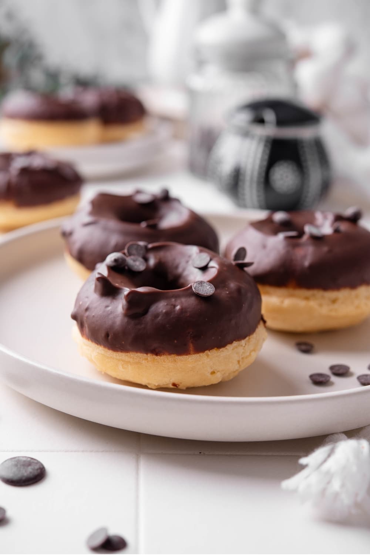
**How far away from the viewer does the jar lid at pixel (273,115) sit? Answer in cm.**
The estimated depth of the jar lid at pixel (273,115) from the camera is 59.6cm.

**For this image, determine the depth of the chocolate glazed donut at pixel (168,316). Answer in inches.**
From the lens, the chocolate glazed donut at pixel (168,316) is about 15.4in away.

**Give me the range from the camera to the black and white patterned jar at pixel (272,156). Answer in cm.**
The distance from the camera to the black and white patterned jar at pixel (272,156) is 59.9cm.

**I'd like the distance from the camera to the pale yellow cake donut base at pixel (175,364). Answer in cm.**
The pale yellow cake donut base at pixel (175,364) is at a depth of 39.4cm.

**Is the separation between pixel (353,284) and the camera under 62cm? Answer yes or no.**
Yes.

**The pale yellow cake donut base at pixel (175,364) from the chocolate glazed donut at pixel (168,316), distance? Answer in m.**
The actual distance between the pale yellow cake donut base at pixel (175,364) and the chocolate glazed donut at pixel (168,316) is close to 0.020m.

